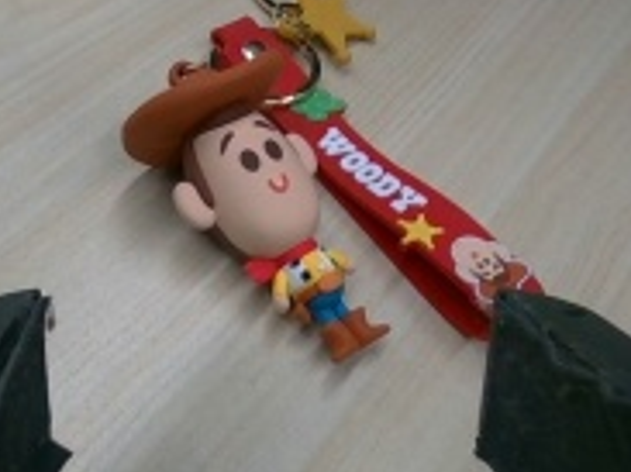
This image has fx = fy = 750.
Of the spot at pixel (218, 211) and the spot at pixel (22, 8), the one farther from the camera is the spot at pixel (22, 8).
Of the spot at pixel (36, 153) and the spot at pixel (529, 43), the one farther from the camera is the spot at pixel (529, 43).
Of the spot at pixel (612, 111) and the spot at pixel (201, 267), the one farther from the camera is the spot at pixel (612, 111).
